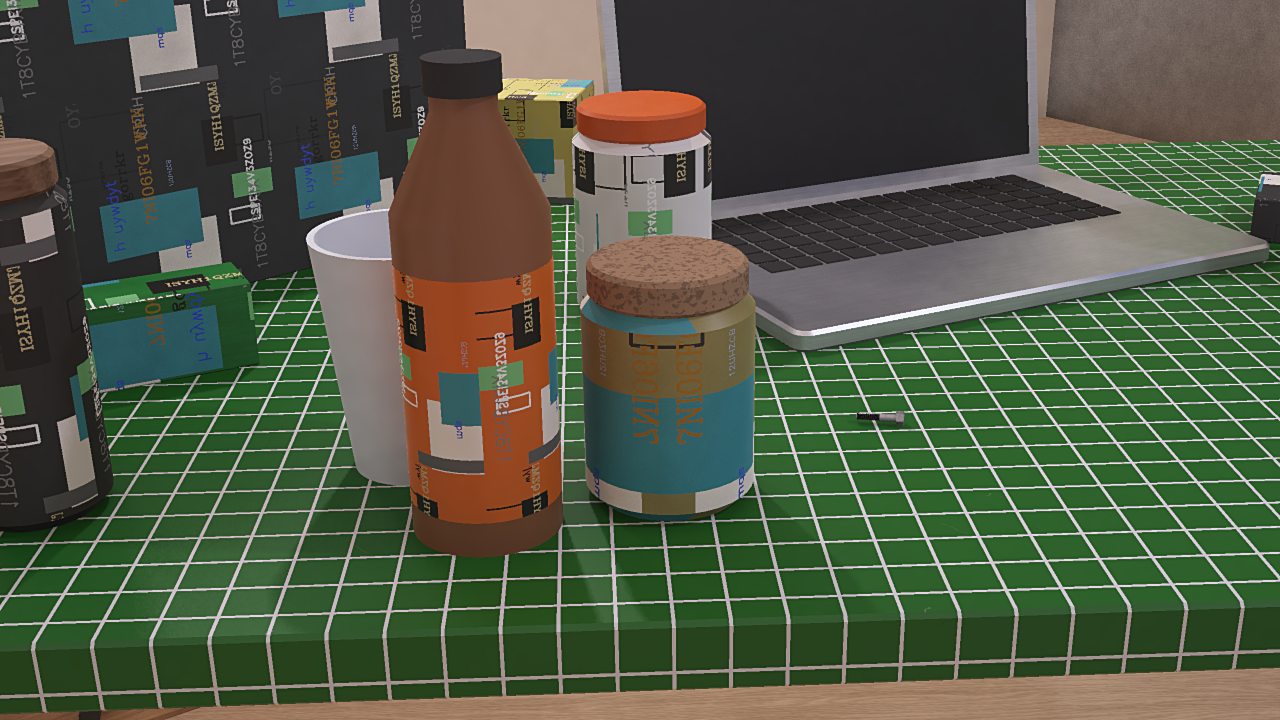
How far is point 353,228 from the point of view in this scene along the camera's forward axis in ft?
2.207

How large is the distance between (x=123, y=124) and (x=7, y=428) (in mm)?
291

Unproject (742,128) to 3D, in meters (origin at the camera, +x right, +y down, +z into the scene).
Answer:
(0.068, -0.154, 1.005)

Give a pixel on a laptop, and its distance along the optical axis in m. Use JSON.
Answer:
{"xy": [894, 164], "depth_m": 1.061}

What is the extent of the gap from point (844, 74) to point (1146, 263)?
0.826 feet

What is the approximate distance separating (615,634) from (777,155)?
1.752ft

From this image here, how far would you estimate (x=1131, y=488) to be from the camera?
647 millimetres

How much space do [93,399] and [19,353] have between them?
0.142 feet

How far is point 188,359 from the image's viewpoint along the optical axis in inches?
30.69

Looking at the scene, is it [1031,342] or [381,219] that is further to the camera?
[1031,342]

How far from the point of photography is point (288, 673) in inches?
21.79

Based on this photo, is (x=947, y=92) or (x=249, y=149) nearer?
(x=249, y=149)

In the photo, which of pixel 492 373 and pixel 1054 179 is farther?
pixel 1054 179

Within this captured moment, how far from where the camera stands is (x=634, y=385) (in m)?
0.600

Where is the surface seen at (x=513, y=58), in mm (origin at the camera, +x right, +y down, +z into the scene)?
(-331, -788, 3953)

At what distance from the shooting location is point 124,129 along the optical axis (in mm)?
845

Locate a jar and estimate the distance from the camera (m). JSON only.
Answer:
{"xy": [639, 171], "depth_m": 0.802}

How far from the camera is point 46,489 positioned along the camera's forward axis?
0.617 meters

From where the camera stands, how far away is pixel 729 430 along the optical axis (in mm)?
614
